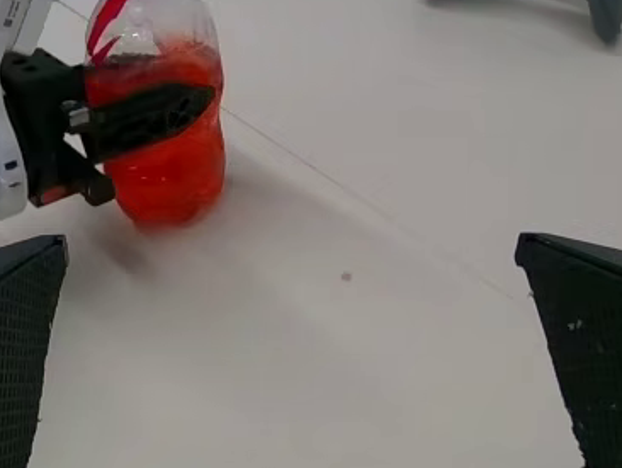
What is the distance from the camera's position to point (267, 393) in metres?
0.280

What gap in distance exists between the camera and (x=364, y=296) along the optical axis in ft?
1.063

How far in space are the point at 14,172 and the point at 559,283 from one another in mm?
233

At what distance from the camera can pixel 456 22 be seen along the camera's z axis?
0.568 m

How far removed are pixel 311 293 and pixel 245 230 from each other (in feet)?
0.187

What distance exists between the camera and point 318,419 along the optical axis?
0.890 feet

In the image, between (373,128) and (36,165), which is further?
(373,128)

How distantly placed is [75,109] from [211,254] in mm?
103

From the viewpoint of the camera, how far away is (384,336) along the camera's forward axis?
30.6 cm

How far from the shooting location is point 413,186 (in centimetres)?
39.2

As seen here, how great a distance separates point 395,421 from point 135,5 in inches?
8.15

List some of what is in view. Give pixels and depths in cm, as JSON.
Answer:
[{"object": "red drink", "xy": [167, 165], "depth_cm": 33.2}]

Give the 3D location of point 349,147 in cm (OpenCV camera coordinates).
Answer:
(2.3, -5.5, 42.4)

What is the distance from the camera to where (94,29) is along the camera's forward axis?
0.959 feet

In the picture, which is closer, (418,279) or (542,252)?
(542,252)

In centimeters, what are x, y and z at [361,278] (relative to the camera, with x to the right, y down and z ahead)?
(2.4, 2.1, 33.3)

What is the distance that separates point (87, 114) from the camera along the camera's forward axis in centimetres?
28.5
